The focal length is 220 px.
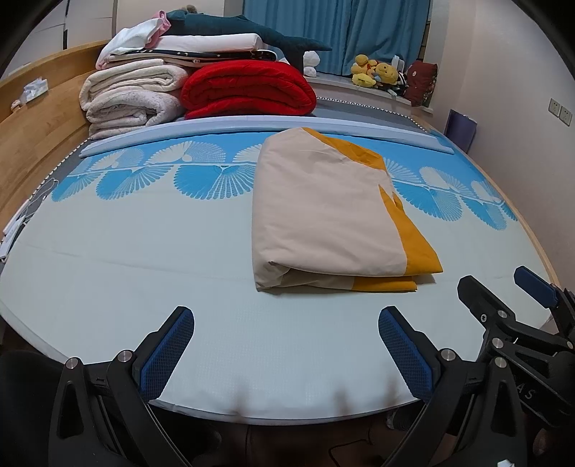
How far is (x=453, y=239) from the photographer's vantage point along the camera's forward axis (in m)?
0.433

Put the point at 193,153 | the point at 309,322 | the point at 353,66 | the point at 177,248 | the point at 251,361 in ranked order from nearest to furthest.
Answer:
the point at 251,361 < the point at 309,322 < the point at 177,248 < the point at 193,153 < the point at 353,66

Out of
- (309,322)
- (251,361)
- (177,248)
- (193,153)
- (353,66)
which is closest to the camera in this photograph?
(251,361)

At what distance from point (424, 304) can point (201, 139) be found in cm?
79.0

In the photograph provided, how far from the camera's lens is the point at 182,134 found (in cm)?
68.5

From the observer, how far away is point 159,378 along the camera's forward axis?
0.071 m

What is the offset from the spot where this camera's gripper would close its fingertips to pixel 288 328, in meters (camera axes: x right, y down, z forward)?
(0.003, 0.078, 0.154)

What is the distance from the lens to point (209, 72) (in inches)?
24.57

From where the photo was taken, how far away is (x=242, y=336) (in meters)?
0.271

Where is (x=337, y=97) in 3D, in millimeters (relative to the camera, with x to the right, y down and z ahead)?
(330, -945, 1178)

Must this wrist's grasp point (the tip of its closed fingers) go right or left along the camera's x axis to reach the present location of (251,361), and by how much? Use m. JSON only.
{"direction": "left", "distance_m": 0.044}

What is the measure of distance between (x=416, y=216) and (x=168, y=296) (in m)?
0.550

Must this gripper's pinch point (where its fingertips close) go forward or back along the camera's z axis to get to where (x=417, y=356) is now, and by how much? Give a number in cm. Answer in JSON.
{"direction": "back", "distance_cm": 5.8}

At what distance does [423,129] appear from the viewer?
1076 millimetres

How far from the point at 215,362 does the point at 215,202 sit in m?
0.322

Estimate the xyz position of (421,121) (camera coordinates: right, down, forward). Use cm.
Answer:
(90.8, -82.9, 112.4)

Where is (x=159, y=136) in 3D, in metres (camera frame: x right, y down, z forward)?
(-0.484, -0.410, 0.670)

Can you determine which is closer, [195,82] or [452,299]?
[452,299]

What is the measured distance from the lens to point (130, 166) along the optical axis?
55.3 centimetres

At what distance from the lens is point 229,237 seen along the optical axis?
38.6cm

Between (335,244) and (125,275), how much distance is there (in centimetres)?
35.4

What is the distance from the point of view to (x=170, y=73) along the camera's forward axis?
0.630 m

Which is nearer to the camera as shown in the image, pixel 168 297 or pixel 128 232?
pixel 168 297

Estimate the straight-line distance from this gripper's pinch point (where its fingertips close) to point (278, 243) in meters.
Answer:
0.175

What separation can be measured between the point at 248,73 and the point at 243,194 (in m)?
0.574

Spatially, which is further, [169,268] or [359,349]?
[169,268]

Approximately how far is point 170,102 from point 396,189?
2.994 ft
